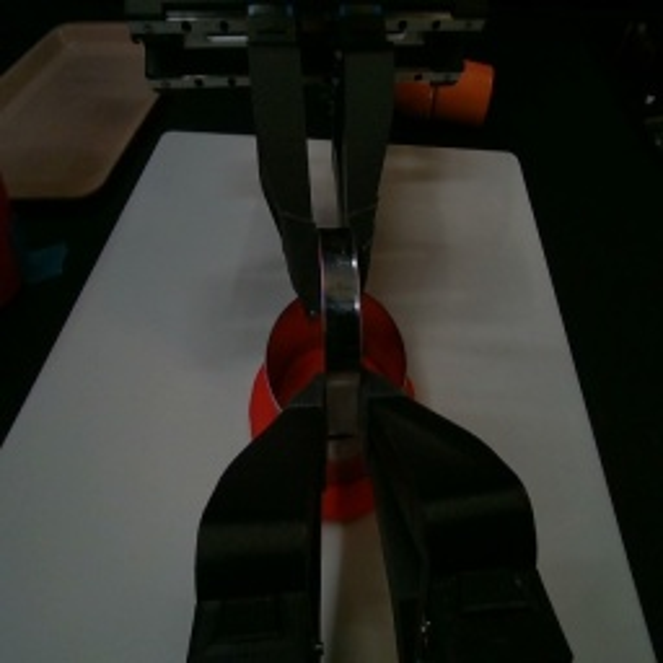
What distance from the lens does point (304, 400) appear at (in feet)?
0.40

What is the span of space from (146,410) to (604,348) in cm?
20.9

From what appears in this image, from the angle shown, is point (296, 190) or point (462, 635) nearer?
point (462, 635)

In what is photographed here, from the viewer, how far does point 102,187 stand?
0.813ft

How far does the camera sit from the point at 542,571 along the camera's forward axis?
143mm

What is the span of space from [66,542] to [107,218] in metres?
0.15

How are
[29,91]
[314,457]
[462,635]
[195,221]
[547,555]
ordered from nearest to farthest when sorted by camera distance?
[462,635]
[314,457]
[547,555]
[195,221]
[29,91]

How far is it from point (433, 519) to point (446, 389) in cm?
11.1

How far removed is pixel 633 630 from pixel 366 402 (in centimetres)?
10.8

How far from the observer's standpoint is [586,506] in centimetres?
15.4

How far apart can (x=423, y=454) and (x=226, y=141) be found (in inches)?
9.03

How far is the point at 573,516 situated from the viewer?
15.2 cm

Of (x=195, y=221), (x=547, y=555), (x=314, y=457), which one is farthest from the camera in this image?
(x=195, y=221)

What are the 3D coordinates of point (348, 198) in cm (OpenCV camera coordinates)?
(0.7, -4.0, 16.0)

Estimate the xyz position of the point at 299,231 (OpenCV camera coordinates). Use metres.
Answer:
(-0.013, -0.029, 0.157)

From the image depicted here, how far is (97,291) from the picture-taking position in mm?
202

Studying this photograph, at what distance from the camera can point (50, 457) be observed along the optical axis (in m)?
0.16

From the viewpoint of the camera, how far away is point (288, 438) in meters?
0.10

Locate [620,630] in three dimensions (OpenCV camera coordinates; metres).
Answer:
(0.096, 0.074, 0.133)

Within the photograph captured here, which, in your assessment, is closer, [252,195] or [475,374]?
[475,374]

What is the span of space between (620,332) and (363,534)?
14.6 cm

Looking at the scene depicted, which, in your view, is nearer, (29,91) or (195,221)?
(195,221)

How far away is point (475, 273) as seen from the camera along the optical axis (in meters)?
0.21
